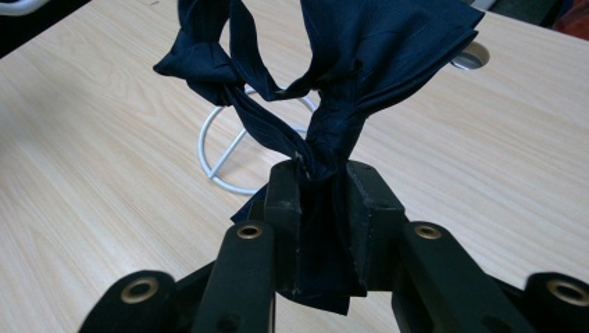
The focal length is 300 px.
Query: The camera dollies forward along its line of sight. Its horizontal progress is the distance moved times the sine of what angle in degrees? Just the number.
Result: 29
